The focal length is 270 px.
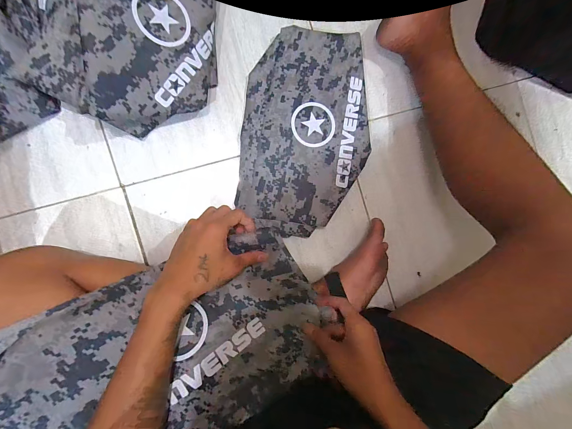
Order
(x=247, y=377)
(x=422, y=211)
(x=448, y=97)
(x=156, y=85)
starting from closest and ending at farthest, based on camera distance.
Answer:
(x=247, y=377) < (x=156, y=85) < (x=448, y=97) < (x=422, y=211)

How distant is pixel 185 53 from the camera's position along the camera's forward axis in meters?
0.42

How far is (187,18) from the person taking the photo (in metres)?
0.42

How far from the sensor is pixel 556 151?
2.016 feet

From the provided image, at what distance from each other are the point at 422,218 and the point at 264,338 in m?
0.37

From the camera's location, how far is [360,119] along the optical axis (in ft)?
1.62

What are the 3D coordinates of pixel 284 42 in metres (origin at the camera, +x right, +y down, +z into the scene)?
(-0.003, -0.306, 0.481)

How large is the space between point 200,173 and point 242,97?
0.16 meters

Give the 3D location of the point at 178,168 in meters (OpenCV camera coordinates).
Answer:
(-0.186, -0.079, 0.470)

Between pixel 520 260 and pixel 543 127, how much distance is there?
418mm

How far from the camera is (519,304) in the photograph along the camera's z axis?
0.38 meters

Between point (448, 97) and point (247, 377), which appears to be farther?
point (448, 97)

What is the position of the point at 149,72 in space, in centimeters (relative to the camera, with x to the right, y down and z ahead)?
(-20.5, -21.2, 40.7)

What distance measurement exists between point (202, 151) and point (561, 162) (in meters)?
0.79

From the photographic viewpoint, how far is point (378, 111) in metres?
0.53

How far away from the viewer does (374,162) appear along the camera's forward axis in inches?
20.94

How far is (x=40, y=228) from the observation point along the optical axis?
1.429 feet

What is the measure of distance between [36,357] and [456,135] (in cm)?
65.0

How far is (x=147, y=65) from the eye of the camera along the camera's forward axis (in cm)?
40.3

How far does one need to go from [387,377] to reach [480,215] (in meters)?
0.30

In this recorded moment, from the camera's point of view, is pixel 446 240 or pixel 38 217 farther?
pixel 446 240

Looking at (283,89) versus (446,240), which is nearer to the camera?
(283,89)

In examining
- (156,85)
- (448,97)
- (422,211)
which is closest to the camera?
(156,85)
